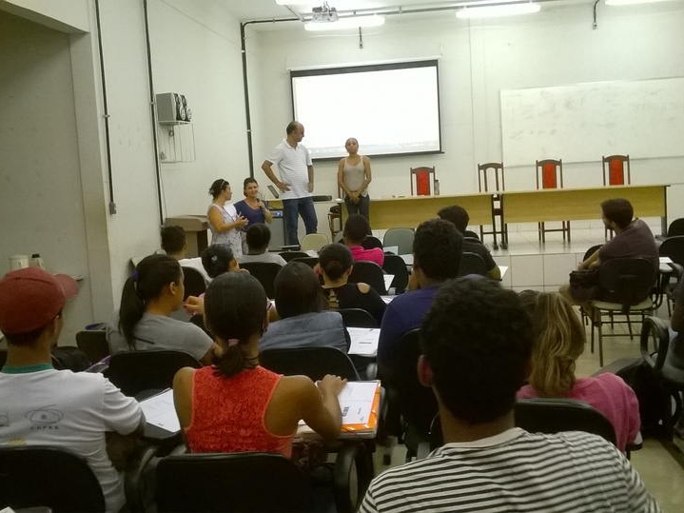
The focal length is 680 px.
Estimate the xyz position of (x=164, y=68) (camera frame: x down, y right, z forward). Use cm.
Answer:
(-193, -182, 698)

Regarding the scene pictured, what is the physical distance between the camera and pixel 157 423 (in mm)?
2014

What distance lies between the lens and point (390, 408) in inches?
102

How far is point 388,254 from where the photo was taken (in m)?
4.96

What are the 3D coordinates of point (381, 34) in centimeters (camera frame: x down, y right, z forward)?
(-332, 58, 1020)

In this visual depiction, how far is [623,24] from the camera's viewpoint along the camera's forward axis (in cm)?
976

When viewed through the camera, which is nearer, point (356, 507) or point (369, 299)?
point (356, 507)

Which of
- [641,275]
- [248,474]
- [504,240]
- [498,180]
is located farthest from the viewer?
[498,180]

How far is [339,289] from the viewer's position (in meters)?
3.31

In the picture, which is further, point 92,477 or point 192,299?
point 192,299

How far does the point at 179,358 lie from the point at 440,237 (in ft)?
3.56

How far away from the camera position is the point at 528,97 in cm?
1001

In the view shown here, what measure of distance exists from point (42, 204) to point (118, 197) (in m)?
0.60

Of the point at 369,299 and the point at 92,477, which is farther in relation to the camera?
the point at 369,299

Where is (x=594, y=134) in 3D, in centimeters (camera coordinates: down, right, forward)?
(-176, 365, 988)

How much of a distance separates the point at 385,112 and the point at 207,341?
807cm

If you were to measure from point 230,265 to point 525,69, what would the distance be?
741 cm

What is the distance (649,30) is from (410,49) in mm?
3387

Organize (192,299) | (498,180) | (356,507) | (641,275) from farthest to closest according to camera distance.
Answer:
1. (498,180)
2. (641,275)
3. (192,299)
4. (356,507)

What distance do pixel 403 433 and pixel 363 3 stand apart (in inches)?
307

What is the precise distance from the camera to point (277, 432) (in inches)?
67.1

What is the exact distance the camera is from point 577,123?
9914mm

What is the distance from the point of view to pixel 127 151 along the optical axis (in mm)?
6019
